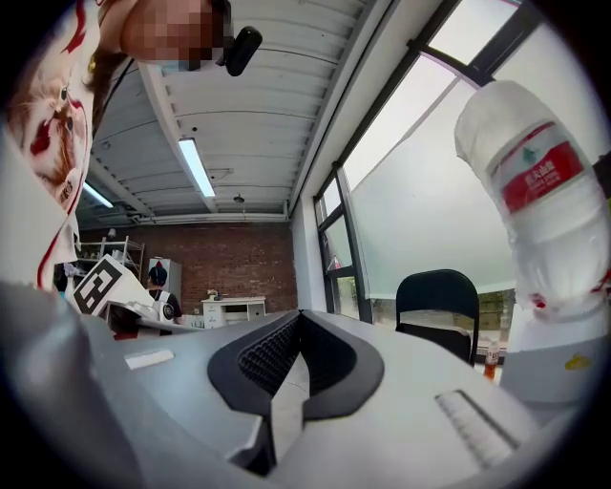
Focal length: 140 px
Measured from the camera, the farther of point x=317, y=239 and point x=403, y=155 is point x=317, y=239.
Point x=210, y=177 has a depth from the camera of 2.1 m.
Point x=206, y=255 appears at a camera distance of 2.8 m.
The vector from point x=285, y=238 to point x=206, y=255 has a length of 1.8 m.
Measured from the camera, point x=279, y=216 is 3.2 m away.
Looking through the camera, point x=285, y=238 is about 3.4 m away.
